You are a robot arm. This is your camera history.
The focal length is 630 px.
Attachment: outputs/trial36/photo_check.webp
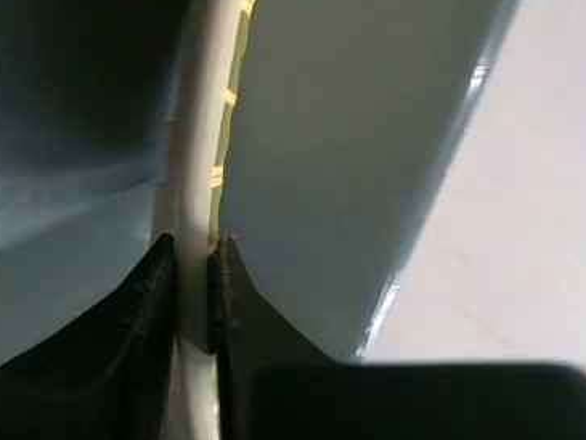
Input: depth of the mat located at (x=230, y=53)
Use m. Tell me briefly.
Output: Roughly 0.115m from the viewpoint.
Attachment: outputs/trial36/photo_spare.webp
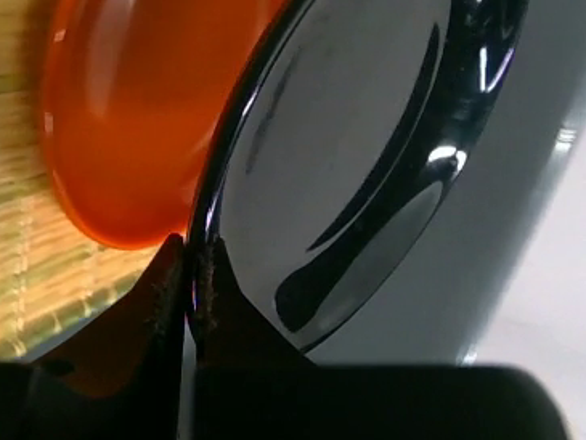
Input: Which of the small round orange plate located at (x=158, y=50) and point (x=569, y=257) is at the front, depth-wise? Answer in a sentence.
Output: The small round orange plate located at (x=158, y=50) sits closer.
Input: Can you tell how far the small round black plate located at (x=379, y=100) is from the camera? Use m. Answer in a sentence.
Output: The depth is 0.198m.
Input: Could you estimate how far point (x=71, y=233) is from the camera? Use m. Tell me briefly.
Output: 0.214m from the camera.
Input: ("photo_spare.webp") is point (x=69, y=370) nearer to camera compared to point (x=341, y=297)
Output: Yes
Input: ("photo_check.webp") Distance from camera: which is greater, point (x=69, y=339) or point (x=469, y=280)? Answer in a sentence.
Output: Point (x=469, y=280) is further.
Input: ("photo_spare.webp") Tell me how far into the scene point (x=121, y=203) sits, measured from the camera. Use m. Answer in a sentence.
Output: It's about 0.219m away.
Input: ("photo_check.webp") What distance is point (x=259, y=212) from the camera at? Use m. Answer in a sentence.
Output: Point (x=259, y=212) sits about 0.373m away.
